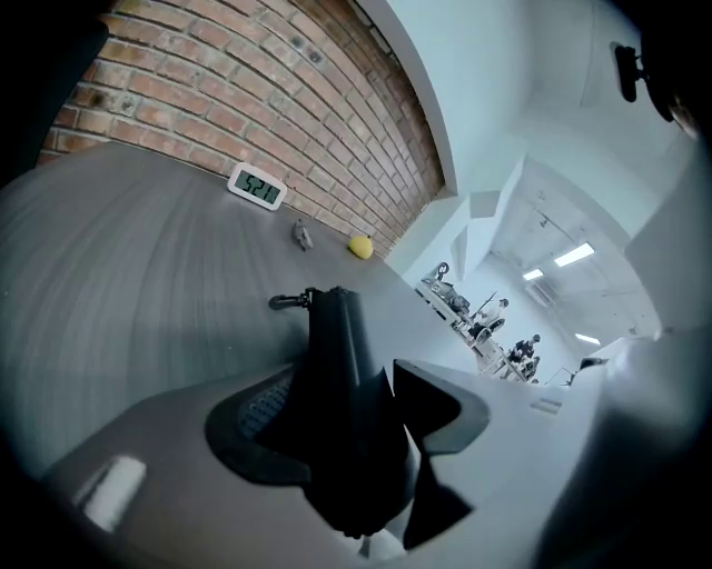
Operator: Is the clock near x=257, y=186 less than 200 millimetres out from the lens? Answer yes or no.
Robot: no
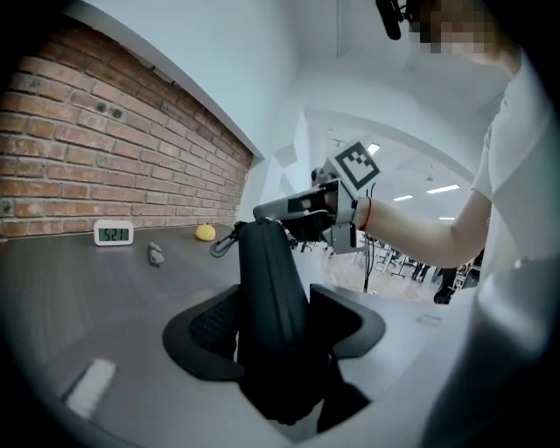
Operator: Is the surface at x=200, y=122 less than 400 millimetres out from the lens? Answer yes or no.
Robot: no
